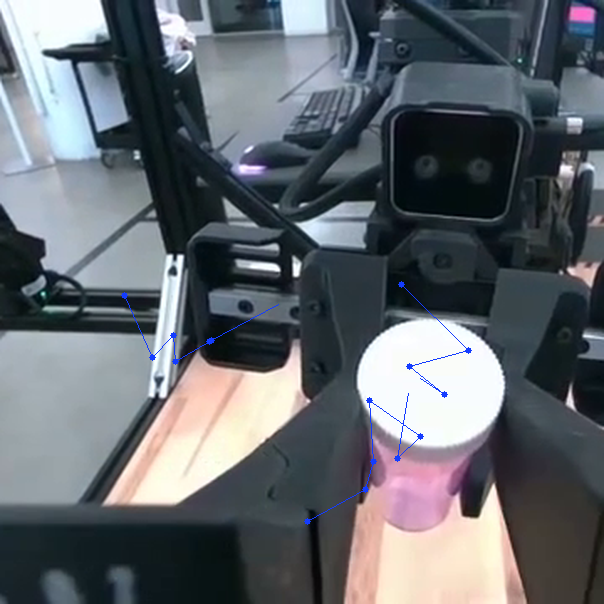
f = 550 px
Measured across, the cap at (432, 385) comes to 2.5 cm.
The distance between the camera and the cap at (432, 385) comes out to 9.4 cm.
